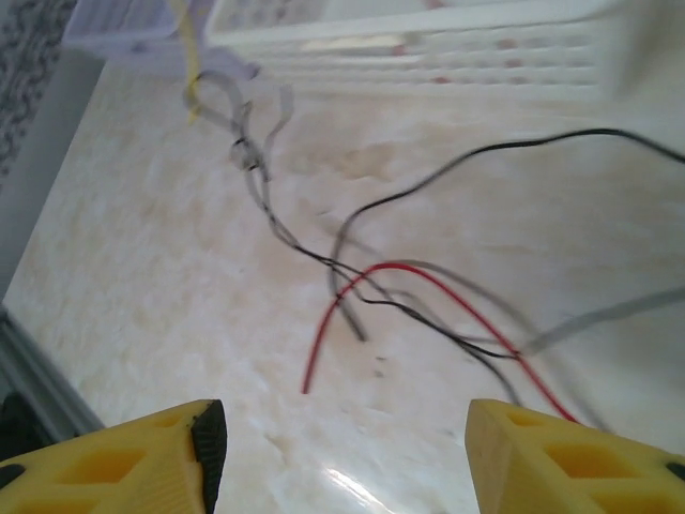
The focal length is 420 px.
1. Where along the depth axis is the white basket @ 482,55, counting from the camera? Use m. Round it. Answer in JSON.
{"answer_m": 0.20}
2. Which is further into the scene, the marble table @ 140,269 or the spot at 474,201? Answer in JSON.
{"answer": "marble table @ 140,269"}
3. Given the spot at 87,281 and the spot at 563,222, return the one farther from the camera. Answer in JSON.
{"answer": "spot at 87,281"}
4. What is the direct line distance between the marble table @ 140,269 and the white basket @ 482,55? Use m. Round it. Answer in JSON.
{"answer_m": 0.35}
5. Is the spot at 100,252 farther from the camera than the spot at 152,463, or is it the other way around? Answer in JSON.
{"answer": "spot at 100,252"}
